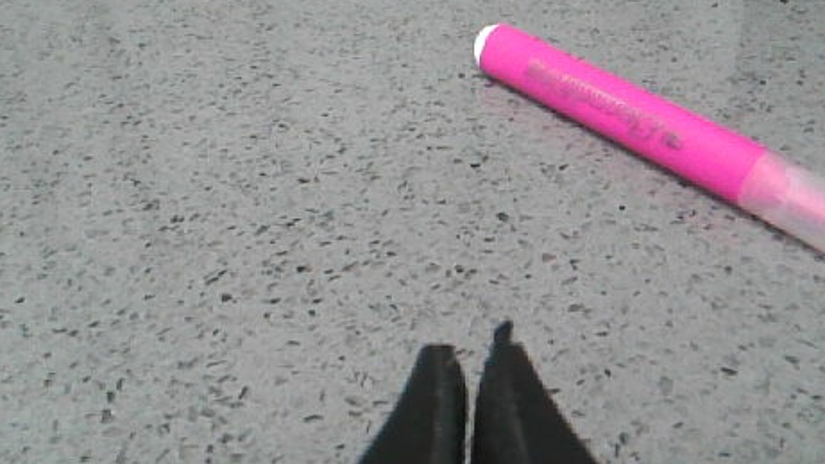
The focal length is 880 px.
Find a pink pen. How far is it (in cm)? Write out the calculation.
Pixel: (684, 144)
Opposite edges: (676, 175), (705, 117)
Size in pixels = √((705 − 676)² + (175 − 117)²) = 65 px
Real size ≈ 1.6 cm
Distance = focal length × real size / size in pixels = 880 × 1.6 / 65 = 21.7 cm
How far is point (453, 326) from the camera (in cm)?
17.9
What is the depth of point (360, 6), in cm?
30.4
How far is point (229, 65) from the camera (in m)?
0.27
